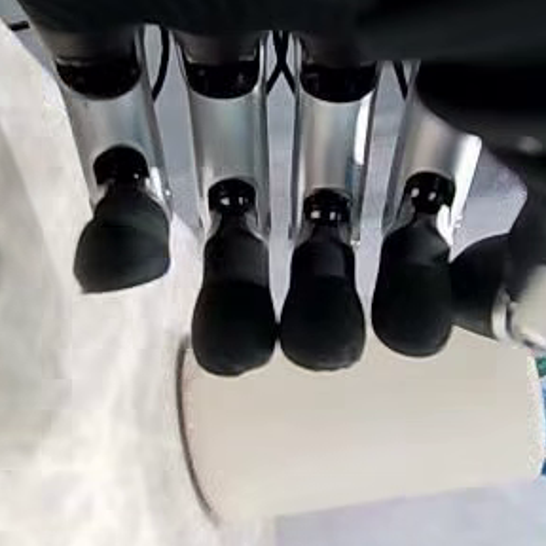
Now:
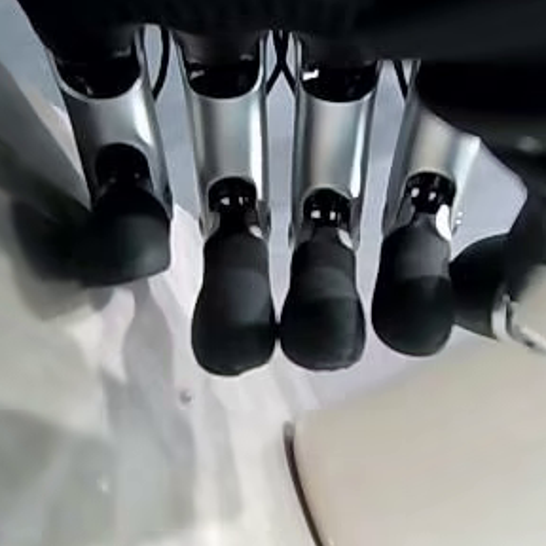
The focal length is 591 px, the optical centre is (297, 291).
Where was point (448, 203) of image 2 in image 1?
on the gripper
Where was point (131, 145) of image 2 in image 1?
on the gripper
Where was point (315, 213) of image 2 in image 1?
on the gripper
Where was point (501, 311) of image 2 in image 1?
on the gripper
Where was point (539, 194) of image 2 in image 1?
on the gripper
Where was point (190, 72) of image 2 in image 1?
on the gripper
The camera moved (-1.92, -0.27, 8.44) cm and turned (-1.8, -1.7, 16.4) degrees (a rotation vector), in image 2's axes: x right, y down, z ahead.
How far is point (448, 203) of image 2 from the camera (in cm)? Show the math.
In image 1: it moves with the camera, so can't triangulate
Depth by eye: about 13.1 cm
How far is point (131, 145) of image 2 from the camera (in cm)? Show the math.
In image 1: it moves with the camera, so can't triangulate
Depth by eye: about 11.3 cm
